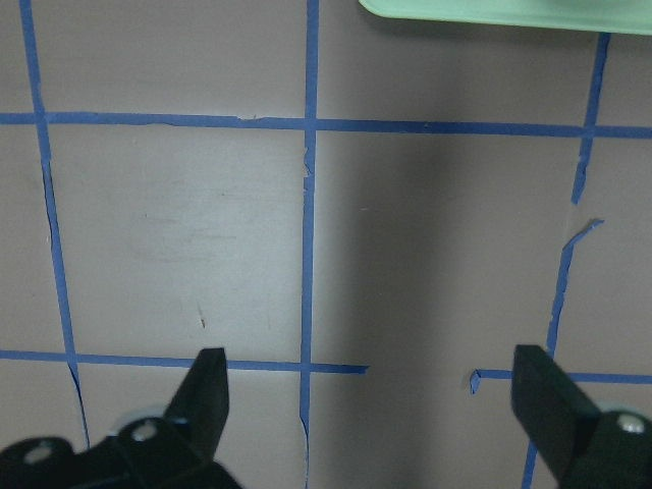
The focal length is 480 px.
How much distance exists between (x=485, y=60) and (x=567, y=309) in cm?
24.4

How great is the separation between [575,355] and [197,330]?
1.225 ft

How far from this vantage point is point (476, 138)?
41.3 cm

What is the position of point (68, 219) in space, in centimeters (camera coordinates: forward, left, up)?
(44.0, 24.5, 2.1)

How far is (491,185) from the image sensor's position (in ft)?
1.393

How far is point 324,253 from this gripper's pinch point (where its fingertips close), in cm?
28.9

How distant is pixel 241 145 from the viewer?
418mm

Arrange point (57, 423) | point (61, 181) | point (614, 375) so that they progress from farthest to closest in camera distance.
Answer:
point (57, 423) → point (614, 375) → point (61, 181)

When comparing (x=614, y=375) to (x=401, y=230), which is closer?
(x=401, y=230)

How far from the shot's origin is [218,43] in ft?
1.302

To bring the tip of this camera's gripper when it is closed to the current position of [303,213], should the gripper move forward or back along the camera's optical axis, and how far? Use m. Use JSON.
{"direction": "forward", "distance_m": 0.276}

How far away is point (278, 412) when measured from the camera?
19.54 inches

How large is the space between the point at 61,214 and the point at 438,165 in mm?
346

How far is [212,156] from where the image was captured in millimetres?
421

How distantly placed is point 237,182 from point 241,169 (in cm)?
1.3

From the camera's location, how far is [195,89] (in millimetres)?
406

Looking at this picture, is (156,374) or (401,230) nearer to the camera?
(401,230)

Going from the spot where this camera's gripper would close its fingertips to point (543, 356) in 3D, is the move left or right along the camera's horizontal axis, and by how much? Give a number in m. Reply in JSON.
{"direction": "right", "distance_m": 0.047}

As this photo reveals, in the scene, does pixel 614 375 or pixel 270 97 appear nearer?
pixel 270 97

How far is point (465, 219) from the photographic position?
1.424ft

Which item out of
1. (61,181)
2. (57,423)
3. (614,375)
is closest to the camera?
(61,181)

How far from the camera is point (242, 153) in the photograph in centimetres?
42.0

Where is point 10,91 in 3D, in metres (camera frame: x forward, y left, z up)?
(0.411, 0.281, 0.131)

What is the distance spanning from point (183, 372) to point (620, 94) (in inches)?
18.83

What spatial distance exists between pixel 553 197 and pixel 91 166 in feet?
1.359

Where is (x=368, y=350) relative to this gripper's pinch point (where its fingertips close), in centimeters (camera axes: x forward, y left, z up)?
(31.5, -2.2, -6.9)

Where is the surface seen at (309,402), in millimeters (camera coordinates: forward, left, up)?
(492, 26, -166)
